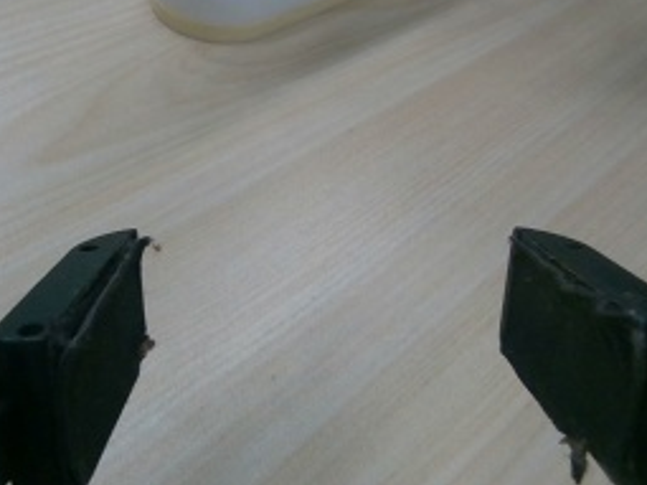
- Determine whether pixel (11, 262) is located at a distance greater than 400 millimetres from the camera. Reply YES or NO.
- NO
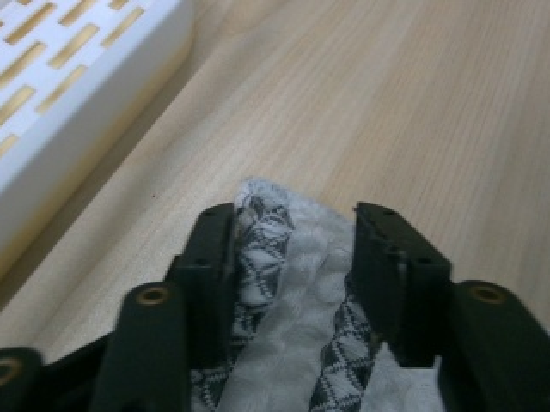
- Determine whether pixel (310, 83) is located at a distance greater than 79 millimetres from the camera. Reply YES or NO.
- YES
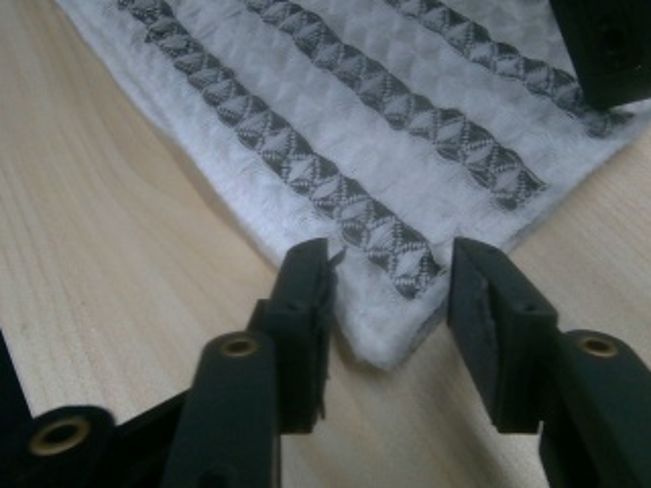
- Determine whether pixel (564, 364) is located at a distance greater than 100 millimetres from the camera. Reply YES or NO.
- NO
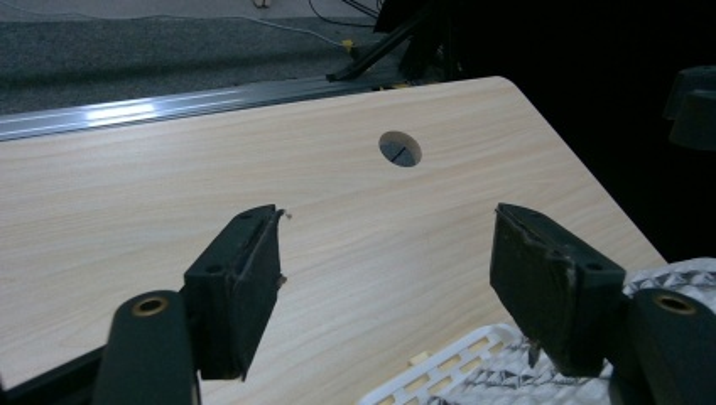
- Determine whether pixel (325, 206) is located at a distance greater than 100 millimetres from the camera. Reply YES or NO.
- YES
